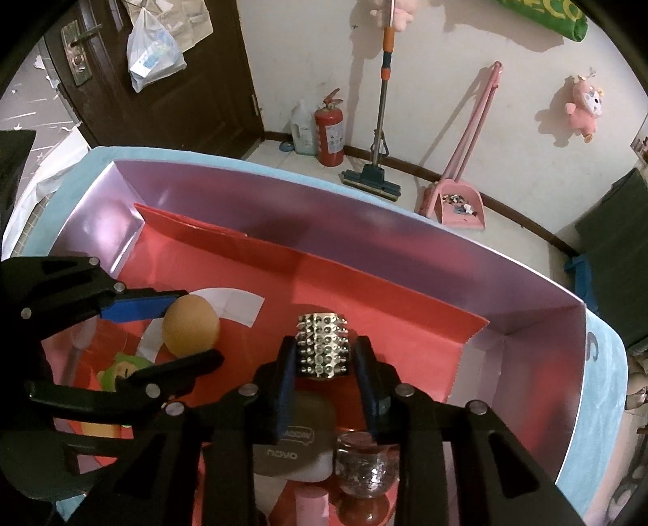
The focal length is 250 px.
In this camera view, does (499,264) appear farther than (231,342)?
No

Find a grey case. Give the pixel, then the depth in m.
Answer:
(295,449), 0.096 m

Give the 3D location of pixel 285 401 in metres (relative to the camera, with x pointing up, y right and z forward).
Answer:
(-0.042, -0.014, 0.079)

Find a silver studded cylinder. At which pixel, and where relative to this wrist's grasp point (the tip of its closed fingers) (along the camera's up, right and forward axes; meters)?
[322,344], offset (0.008, -0.002, -0.020)

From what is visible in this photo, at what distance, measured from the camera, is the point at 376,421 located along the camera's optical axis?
0.068m

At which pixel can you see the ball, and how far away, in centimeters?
(190, 323), 11.9 centimeters

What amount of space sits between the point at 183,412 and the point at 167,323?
0.248 ft

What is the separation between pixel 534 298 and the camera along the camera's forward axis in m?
0.084

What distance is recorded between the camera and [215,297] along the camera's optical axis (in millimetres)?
146

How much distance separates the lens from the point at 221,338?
0.137 meters

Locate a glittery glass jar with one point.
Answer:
(366, 465)

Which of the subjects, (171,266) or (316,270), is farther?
(171,266)

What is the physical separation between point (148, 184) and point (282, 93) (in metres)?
1.180

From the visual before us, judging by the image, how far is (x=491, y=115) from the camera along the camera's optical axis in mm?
637

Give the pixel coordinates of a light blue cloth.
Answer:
(599, 364)

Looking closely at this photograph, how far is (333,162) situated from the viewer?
113.1 cm

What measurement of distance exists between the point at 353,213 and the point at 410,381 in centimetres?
9.1

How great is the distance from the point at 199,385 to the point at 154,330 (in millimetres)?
52

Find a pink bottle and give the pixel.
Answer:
[309,505]

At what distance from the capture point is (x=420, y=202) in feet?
3.449

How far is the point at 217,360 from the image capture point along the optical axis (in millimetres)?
119

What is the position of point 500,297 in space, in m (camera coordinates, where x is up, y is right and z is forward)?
(-0.008, 0.084, 0.097)

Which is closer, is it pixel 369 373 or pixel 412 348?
pixel 369 373
